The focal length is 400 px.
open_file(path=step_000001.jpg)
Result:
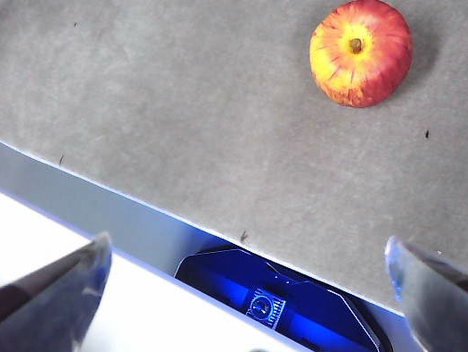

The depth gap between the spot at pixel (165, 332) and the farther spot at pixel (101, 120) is 3 inches.
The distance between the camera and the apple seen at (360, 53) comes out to 10 inches.
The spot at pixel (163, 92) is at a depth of 16 inches.
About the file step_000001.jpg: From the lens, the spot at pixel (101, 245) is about 5 inches away.
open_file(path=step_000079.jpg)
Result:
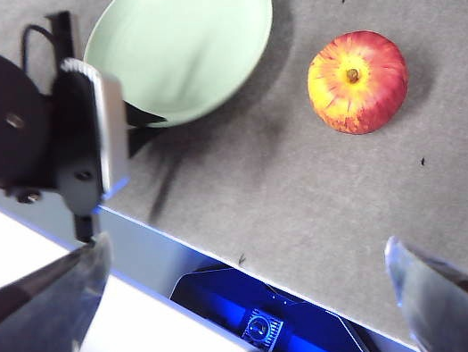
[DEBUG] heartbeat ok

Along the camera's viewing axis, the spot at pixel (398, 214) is 12 inches out.
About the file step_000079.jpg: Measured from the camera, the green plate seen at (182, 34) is 17 inches away.
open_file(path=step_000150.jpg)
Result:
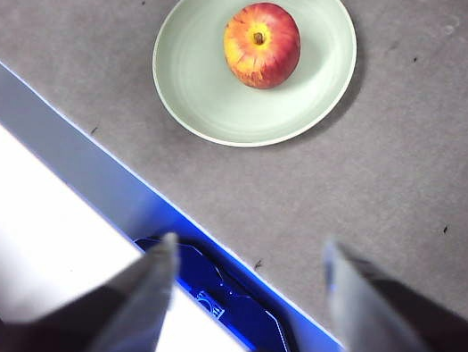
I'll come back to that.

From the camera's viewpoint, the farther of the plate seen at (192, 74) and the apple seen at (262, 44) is the plate.
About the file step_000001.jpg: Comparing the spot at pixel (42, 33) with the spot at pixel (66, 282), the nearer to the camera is the spot at pixel (66, 282).
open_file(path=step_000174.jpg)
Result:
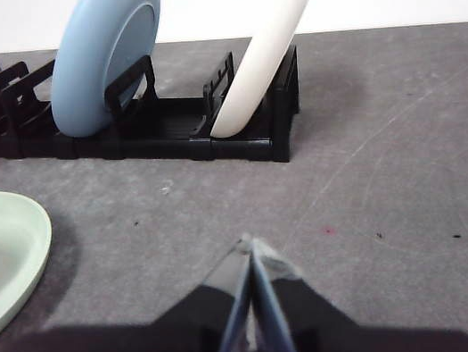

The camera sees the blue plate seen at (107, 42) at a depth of 14 inches.
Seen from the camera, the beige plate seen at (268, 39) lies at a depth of 12 inches.
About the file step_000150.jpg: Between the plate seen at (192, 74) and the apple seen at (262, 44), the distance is 4 inches.
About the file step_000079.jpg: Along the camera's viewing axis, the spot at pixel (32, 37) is 20 inches out.
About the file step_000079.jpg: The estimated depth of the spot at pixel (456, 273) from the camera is 4 inches.
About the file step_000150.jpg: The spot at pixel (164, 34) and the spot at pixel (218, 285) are 28 inches apart.
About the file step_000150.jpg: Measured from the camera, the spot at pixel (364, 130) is 15 inches away.
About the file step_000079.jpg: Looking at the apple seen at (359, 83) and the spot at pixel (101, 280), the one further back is the apple seen at (359, 83).
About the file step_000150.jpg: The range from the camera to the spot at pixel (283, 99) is 16 inches.
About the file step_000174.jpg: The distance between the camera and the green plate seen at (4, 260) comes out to 13 inches.
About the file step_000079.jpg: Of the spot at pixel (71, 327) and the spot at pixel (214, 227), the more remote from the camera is the spot at pixel (214, 227).
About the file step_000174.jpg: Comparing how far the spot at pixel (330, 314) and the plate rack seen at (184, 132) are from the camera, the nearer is the spot at pixel (330, 314).
